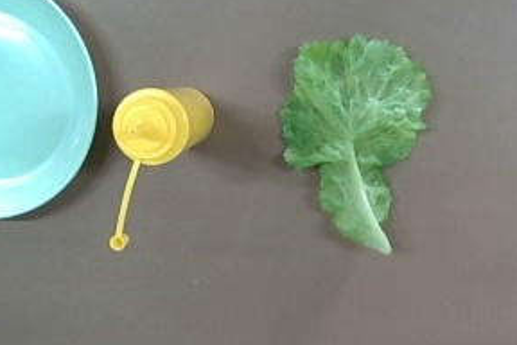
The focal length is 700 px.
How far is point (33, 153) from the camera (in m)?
0.57
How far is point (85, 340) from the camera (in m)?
0.61
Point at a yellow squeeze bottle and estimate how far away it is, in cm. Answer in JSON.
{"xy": [158, 121], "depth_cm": 42.0}
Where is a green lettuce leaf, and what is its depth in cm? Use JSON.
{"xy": [361, 94], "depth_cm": 54.8}
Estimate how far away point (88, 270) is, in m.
0.60
